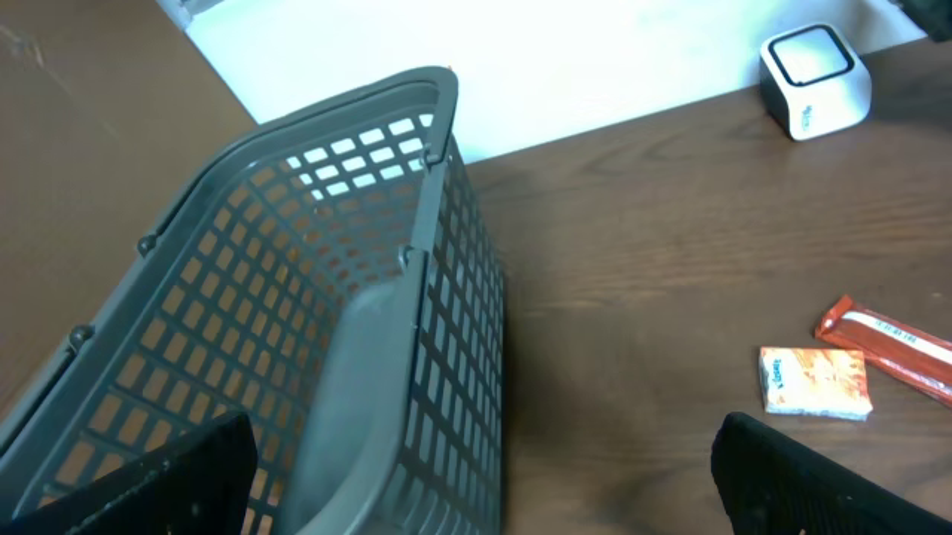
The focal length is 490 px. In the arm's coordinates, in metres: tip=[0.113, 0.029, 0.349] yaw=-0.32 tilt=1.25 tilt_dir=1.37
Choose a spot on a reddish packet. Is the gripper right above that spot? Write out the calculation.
Reddish packet: at (903, 349)
Where the gripper would land: below the image
Offset right in the image ≈ 0.241 m
Offset up in the image ≈ 0.179 m
Image right, in the arm's axes = (cos(yaw), sin(yaw)) = (cos(-0.32), sin(-0.32)) = (0.949, -0.315)
Image up, in the arm's axes = (-sin(yaw), cos(yaw)) = (0.315, 0.949)
Move = offset right · image right + offset up · image up = 0.241 · (0.949, -0.315) + 0.179 · (0.315, 0.949) = (0.285, 0.094) m
Goal = tip + move = (0.113, 0.029) + (0.285, 0.094) = (0.398, 0.123) m
Distance to move = √(0.285² + 0.094²) = 0.300 m
Lined up (within 0.02 m)? 0.300 ≥ 0.02, so no
